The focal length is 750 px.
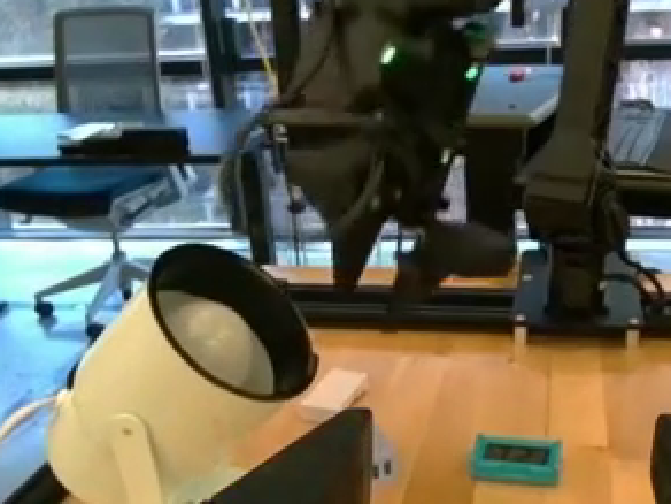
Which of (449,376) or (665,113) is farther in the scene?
(665,113)

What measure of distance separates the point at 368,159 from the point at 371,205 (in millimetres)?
30

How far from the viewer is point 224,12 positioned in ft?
11.374

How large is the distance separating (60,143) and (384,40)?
6.240 ft

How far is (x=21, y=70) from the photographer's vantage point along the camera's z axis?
3.740 metres

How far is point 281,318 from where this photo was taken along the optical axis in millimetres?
474

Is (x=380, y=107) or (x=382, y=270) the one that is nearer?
(x=380, y=107)

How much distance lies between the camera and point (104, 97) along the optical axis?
3.065 meters

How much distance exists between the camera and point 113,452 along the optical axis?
423 millimetres

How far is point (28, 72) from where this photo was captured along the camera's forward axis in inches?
147.14

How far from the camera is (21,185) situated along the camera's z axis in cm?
278.6

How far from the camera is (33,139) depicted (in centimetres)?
235.8

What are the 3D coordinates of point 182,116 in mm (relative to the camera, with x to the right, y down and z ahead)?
(-453, -407, 2398)

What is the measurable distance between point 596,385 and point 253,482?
59.0 centimetres

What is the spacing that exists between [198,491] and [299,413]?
4.63 inches

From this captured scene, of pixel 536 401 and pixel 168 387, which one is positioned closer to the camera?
pixel 168 387

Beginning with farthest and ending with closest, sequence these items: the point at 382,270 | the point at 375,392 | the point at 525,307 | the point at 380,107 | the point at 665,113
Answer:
the point at 665,113
the point at 382,270
the point at 525,307
the point at 375,392
the point at 380,107

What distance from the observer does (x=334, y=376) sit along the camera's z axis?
65.5cm

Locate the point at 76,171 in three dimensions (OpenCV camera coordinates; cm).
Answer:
(-90.4, -27.7, 283.2)

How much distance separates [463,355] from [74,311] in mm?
2751

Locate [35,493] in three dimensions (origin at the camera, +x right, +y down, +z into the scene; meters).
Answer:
(-0.205, 0.168, 0.534)

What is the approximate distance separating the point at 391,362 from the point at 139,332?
33.1 cm

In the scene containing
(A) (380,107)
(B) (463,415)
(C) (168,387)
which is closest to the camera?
(C) (168,387)
